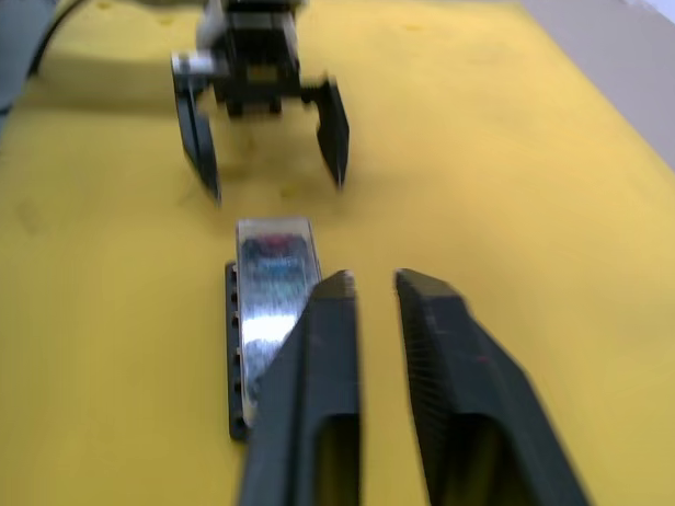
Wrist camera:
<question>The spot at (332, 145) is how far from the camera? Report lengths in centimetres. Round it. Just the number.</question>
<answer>28</answer>
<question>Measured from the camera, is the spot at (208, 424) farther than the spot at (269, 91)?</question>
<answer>nope</answer>
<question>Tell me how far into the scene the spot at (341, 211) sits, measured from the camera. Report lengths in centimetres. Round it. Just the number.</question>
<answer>28</answer>
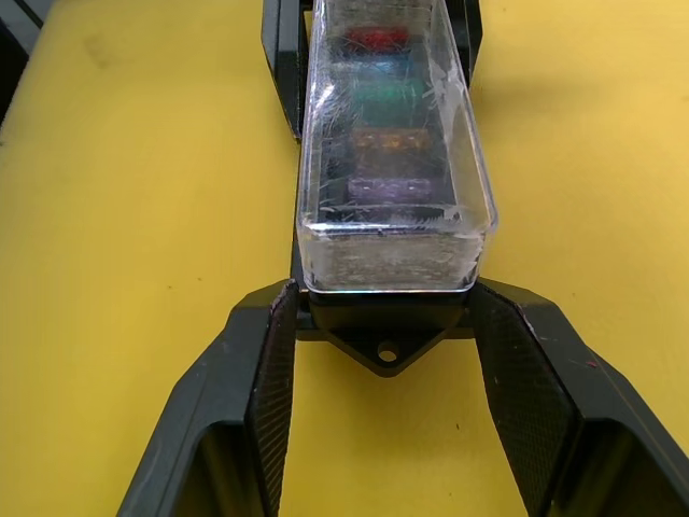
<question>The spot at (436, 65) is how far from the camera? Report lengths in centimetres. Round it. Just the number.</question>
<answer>11</answer>
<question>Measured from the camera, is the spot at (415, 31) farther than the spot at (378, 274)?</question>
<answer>yep</answer>
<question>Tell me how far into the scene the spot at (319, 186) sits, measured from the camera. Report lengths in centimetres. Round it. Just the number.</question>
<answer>9</answer>
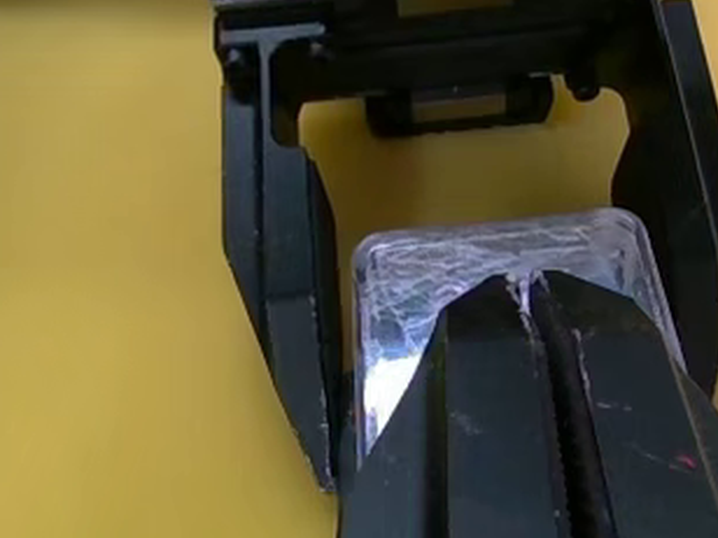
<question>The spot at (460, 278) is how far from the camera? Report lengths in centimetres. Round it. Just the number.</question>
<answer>12</answer>
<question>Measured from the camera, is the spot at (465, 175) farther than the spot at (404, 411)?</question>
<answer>yep</answer>
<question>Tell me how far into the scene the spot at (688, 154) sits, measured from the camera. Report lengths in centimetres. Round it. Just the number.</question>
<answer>14</answer>
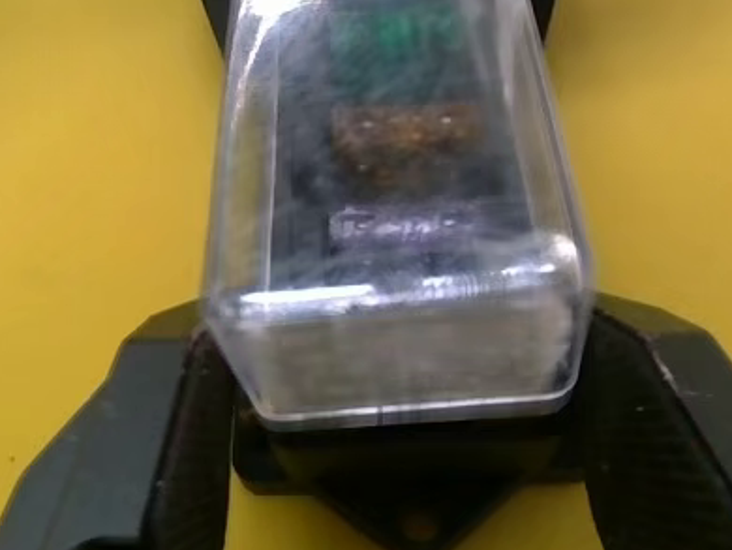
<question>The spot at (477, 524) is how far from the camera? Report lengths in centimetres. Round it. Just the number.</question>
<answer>10</answer>
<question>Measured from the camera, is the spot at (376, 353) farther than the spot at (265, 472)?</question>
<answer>nope</answer>
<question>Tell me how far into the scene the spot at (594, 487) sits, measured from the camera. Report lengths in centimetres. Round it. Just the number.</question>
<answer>8</answer>
